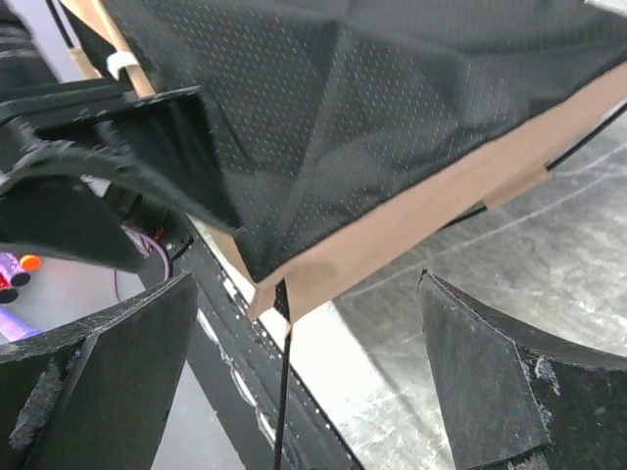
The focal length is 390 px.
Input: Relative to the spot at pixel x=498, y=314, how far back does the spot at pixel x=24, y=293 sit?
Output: 66.8 cm
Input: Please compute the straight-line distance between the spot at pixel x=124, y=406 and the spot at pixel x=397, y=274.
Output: 40.5 cm
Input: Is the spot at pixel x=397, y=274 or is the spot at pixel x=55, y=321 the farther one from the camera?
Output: the spot at pixel x=55, y=321
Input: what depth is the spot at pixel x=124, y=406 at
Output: 9.5 cm
